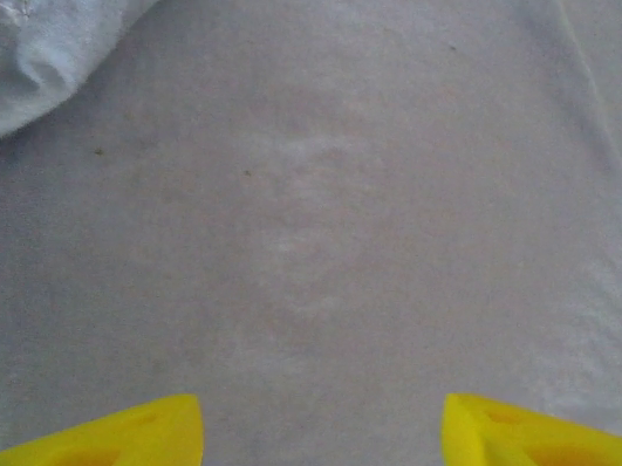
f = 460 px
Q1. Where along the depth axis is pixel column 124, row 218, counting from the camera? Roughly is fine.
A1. 139 mm

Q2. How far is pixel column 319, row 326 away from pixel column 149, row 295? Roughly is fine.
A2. 63 mm

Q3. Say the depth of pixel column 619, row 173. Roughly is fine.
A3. 276 mm

